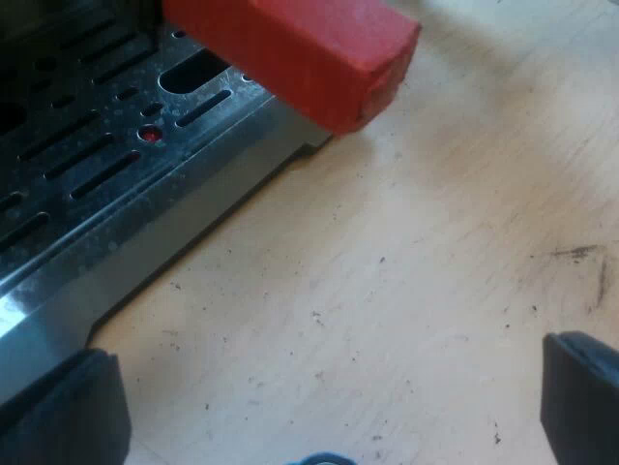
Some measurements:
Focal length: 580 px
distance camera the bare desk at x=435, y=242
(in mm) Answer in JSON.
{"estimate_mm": 330}

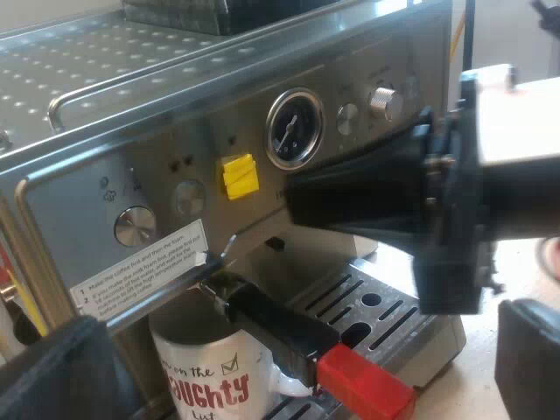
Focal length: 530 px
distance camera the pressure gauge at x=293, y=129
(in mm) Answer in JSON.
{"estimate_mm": 291}

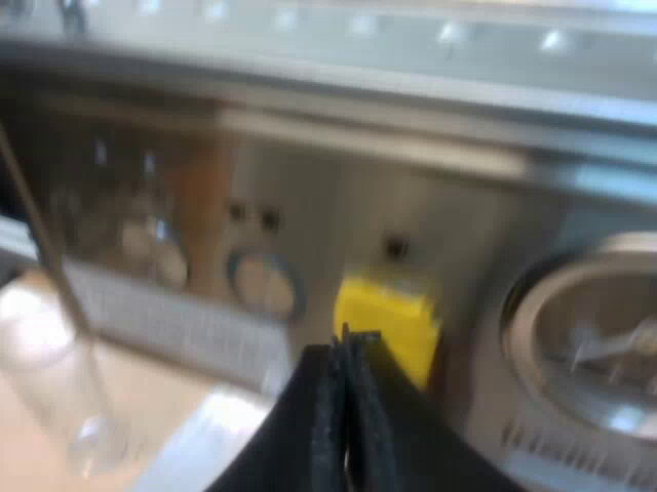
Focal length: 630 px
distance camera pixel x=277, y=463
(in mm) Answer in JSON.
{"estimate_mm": 82}

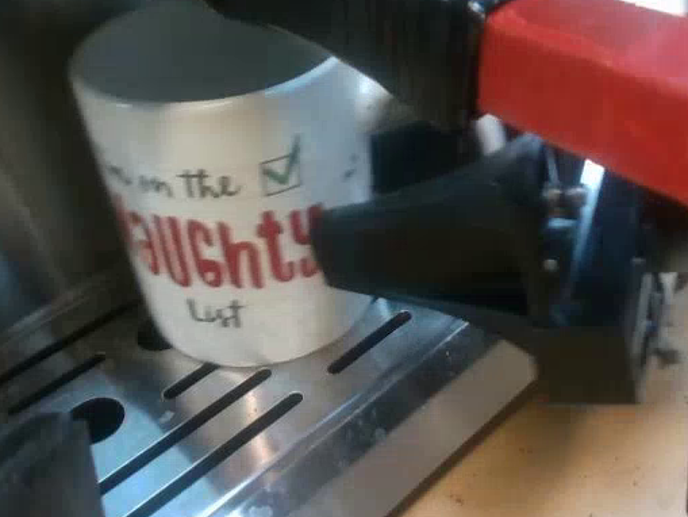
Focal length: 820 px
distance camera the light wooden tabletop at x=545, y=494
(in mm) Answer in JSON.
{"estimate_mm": 277}

